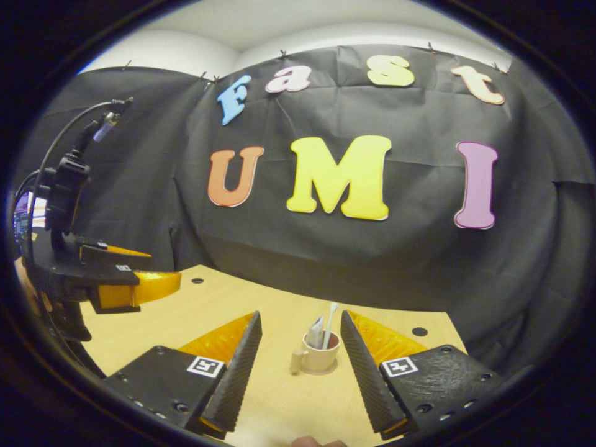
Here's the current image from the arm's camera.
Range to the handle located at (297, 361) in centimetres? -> 30.7 cm
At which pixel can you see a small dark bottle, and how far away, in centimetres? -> I'd need a view that shows the small dark bottle, and this one doesn't.
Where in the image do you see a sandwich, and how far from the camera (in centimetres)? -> I can't tell, because I don't see any sandwich.
